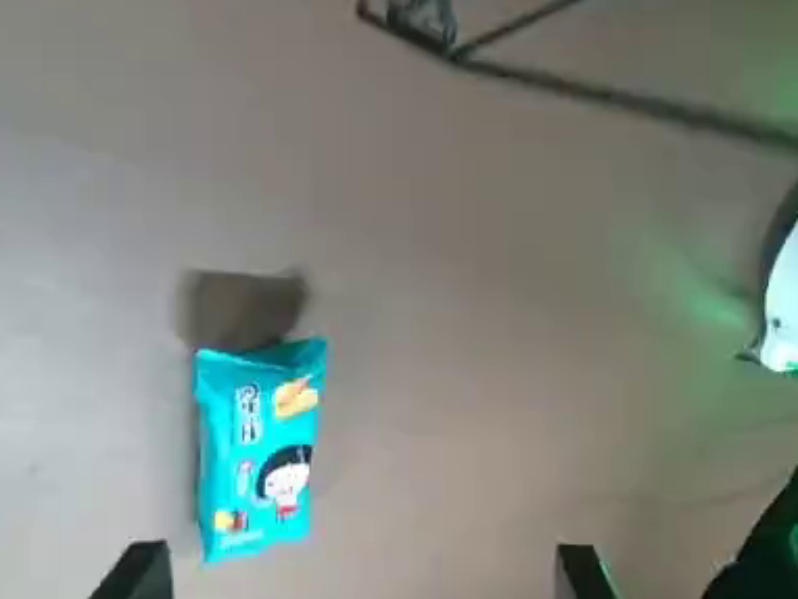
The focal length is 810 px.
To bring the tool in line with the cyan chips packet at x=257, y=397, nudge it left.
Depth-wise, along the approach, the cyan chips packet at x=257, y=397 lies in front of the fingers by 16.7 centimetres.
